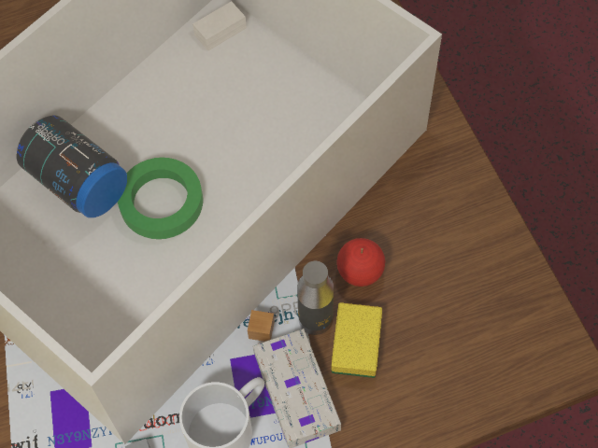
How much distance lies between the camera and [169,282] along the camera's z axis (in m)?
1.42

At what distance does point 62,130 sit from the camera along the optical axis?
1.42 m

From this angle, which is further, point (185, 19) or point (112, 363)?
point (185, 19)

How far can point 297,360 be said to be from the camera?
1336 mm

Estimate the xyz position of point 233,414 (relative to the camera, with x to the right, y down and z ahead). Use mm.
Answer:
(-82, 237, 1331)

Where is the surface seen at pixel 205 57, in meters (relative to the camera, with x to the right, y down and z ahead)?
(-0.138, -0.246, 1.584)

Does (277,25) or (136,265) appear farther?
(277,25)

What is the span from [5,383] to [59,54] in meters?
0.43

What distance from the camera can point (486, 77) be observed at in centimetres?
229.6

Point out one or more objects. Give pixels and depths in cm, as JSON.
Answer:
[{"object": "block", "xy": [220, 25], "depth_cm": 157.6}]

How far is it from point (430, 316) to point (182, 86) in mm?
496

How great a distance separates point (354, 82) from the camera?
1546 mm

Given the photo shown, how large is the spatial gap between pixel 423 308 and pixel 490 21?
1144 mm

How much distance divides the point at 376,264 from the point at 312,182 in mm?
159

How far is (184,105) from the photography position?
5.068 ft

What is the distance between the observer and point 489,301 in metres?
1.40

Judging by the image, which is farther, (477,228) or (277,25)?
(277,25)

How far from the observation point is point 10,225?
1460 millimetres
